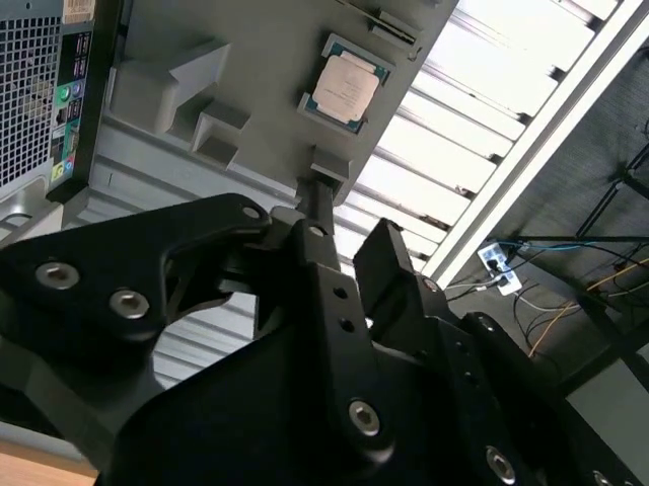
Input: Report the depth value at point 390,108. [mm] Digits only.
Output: 331
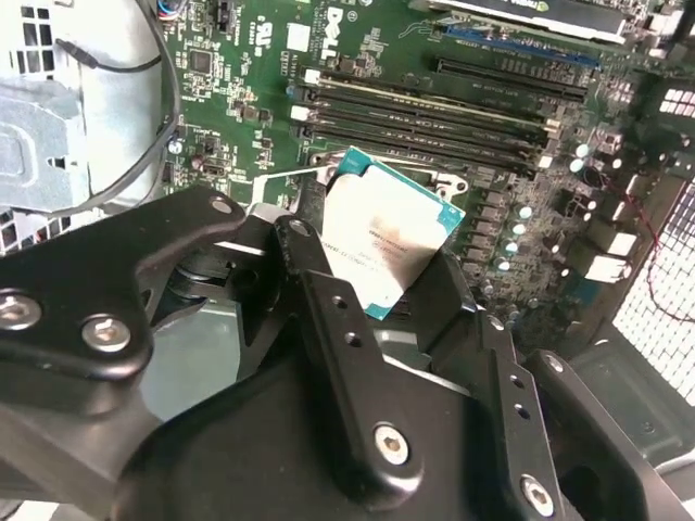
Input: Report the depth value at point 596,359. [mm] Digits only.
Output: 276
